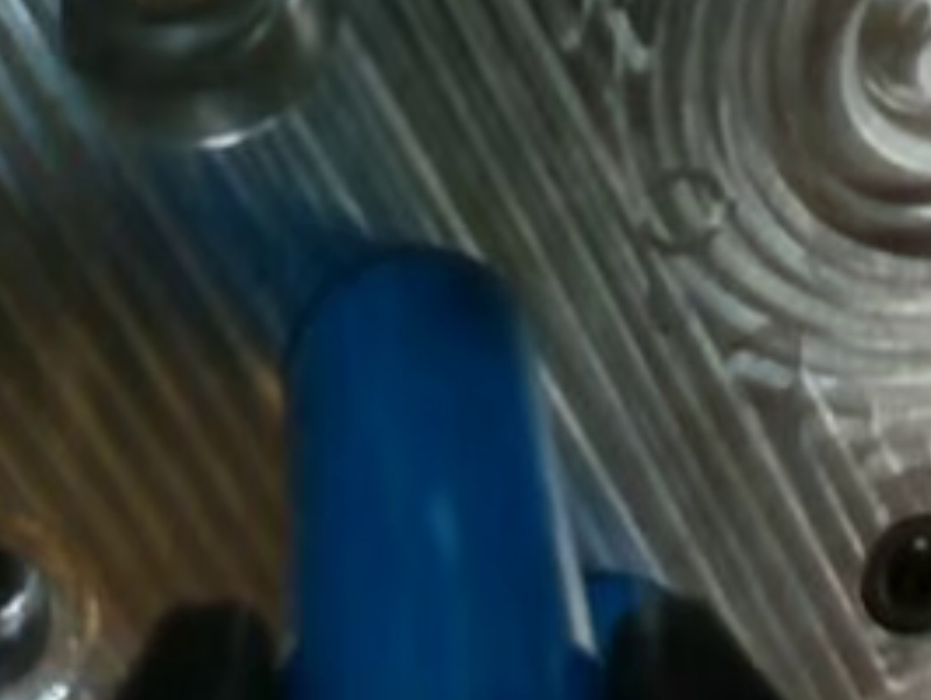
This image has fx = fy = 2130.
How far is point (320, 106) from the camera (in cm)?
14.4
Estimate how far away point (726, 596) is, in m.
0.162
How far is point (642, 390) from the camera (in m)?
0.155
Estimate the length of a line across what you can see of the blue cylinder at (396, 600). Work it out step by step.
Actual span ≈ 1.4 cm
Edge pixels: (295, 600), (582, 600)
Apparent span = 582 − 295 = 287 px
